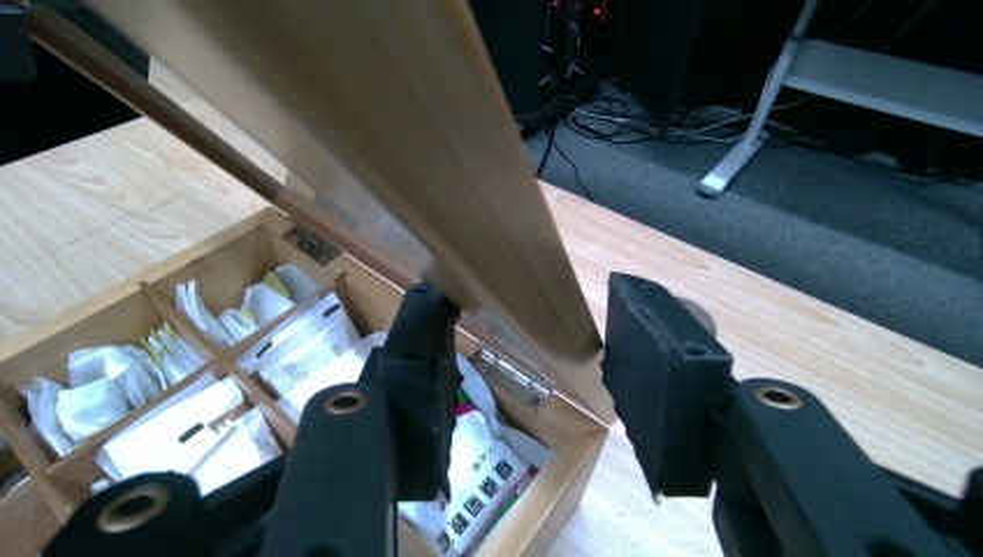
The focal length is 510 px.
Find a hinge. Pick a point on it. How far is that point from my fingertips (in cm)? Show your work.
Where the fingertips would meet: at (530, 307), depth ≈ 11.2 cm
Hinge: at (499, 372), depth ≈ 22.1 cm
Ahead = object depth − fingertip depth = 22.1 − 11.2 = 10.9 cm
Right of the fingertips ≈ -0.5 cm
Down from the fingertips ≈ 3.5 cm
Total distance = √(ahead² + right² + down²) = √(10.9² + (-0.5)² + 3.5²) = 11.5 cm
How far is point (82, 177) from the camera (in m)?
0.436
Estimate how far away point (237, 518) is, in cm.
6.0
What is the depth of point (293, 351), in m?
0.238
